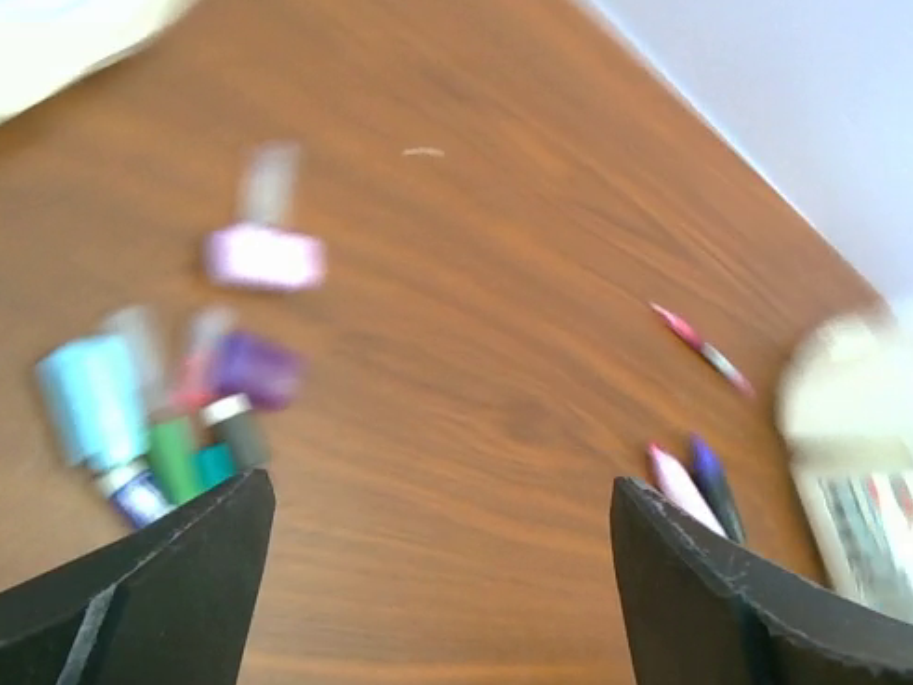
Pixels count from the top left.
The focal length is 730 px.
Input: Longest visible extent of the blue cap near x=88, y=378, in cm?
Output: 4.6 cm
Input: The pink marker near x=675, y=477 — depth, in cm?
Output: 48.3 cm
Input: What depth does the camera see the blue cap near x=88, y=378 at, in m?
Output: 0.247 m
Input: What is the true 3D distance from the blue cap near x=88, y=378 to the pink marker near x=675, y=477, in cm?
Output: 36.2 cm
